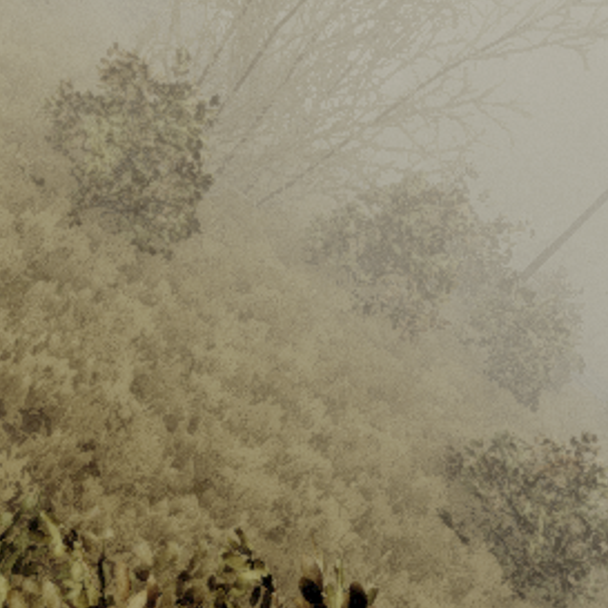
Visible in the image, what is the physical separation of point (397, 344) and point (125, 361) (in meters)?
8.84

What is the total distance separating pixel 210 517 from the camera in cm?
701

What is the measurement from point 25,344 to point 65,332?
0.43m

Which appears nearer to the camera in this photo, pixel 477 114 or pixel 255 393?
pixel 255 393

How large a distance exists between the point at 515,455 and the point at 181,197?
5.56 m

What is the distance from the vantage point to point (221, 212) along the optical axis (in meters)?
13.5

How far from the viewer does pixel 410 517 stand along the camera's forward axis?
893 cm

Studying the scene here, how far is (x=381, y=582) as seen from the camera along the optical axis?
806cm

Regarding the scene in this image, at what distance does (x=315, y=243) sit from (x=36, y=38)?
7431 millimetres

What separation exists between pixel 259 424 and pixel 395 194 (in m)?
7.99

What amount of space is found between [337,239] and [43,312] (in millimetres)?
9161

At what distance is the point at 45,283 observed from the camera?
7326mm

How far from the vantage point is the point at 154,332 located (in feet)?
25.1

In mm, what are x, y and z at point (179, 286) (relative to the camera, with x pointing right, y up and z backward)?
(-1767, 284, -9843)

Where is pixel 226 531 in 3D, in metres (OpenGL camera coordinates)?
(-0.71, -1.89, -6.39)

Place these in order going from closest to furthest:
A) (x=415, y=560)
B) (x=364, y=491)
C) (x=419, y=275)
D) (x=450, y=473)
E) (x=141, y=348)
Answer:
(x=141, y=348) → (x=415, y=560) → (x=364, y=491) → (x=450, y=473) → (x=419, y=275)

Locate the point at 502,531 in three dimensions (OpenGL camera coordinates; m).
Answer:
(2.62, -2.99, -10.64)

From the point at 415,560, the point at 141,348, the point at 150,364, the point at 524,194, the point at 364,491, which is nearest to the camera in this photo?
the point at 150,364

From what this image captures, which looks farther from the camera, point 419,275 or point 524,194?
point 524,194

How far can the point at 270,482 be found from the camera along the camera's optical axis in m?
7.06

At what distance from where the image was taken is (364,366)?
12.4m

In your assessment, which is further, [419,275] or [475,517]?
[419,275]
